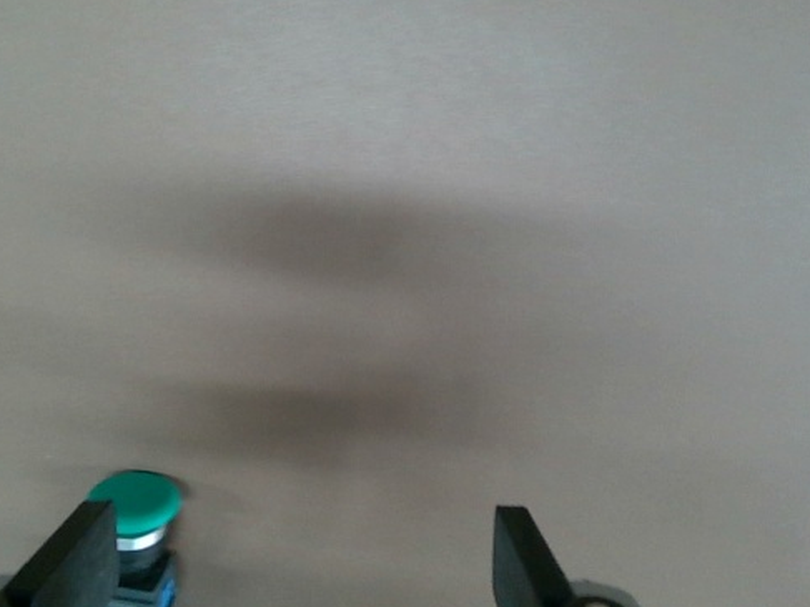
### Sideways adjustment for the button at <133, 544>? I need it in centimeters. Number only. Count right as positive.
-7.9

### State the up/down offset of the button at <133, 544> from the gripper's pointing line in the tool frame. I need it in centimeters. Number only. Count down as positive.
+5.8

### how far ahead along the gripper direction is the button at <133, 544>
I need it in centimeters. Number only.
9.4

